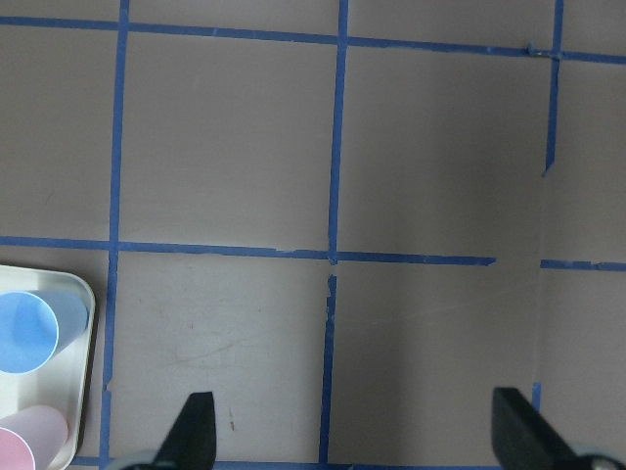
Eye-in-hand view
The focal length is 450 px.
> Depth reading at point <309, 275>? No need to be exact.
About 503 mm from the camera.
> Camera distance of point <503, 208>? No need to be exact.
Its depth is about 510 mm.
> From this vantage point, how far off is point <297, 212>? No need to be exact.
Looks like 500 mm.
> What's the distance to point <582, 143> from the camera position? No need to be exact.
Roughly 511 mm.
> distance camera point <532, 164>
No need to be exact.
510 mm or so.
